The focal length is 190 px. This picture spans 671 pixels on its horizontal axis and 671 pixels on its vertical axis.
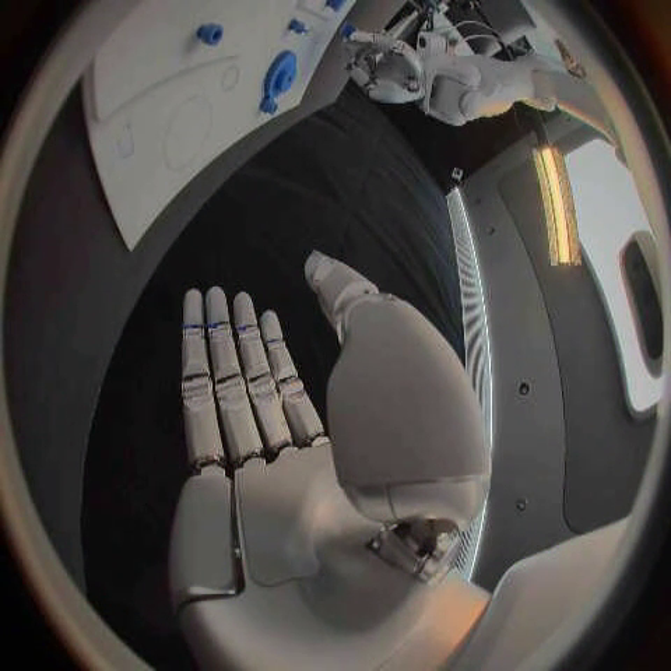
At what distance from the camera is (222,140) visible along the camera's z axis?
0.163 m
